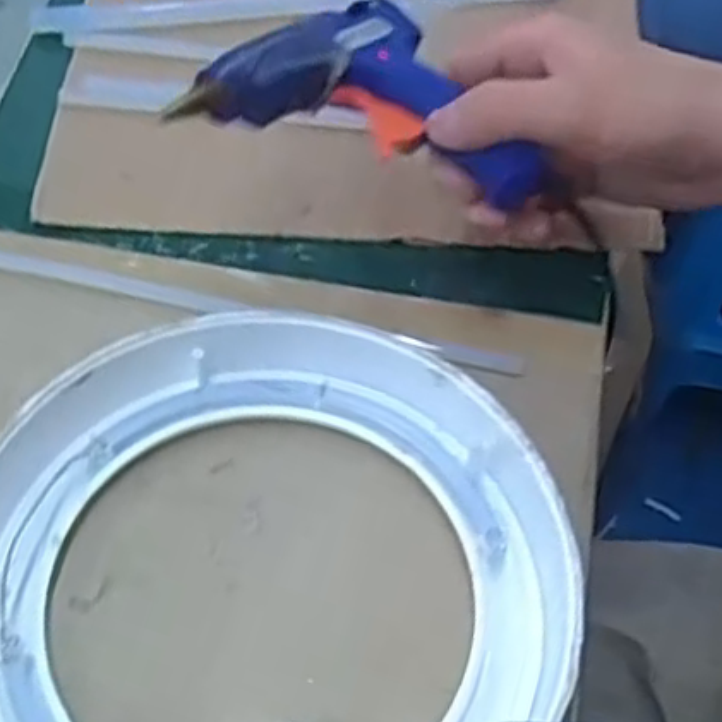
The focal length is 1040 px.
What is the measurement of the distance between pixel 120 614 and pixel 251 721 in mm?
62

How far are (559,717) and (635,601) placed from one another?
13.6cm

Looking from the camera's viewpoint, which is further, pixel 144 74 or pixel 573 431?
pixel 144 74

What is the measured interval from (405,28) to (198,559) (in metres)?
0.228

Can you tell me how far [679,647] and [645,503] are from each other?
887 mm

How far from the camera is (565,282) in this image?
45.9cm

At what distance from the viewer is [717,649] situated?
1.408ft

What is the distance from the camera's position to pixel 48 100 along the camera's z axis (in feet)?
1.717

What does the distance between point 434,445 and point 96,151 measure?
0.696ft

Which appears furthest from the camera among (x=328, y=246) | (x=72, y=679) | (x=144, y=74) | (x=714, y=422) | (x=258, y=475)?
(x=714, y=422)

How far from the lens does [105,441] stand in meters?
0.388

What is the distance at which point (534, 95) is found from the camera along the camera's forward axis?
395mm

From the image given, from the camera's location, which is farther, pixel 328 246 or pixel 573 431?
pixel 328 246

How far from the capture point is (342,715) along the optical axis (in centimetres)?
35.5

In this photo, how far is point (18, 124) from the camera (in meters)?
0.514

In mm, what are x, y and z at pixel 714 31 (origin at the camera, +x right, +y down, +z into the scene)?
(322, -297, 1003)

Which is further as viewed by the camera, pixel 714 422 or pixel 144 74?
pixel 714 422

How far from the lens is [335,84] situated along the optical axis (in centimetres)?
40.2

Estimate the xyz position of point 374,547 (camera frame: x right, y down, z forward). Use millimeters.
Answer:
(5, 72, 390)

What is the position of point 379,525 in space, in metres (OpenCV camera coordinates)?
(0.007, 0.064, 0.393)

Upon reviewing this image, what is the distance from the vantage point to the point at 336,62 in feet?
1.314

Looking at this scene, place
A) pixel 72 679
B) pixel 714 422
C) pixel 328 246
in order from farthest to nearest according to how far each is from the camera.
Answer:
pixel 714 422, pixel 328 246, pixel 72 679

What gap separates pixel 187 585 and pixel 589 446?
0.168 meters
